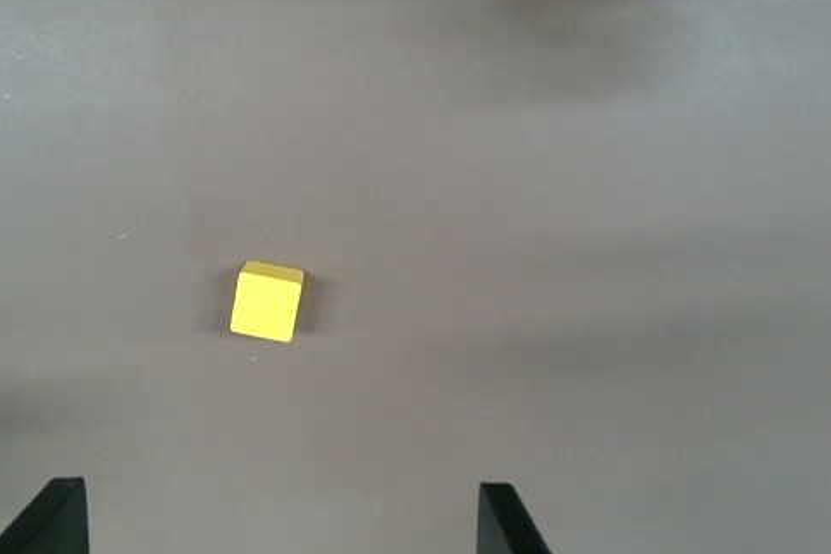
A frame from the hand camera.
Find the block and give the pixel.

[265, 301]

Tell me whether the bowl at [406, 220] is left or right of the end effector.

Not in frame

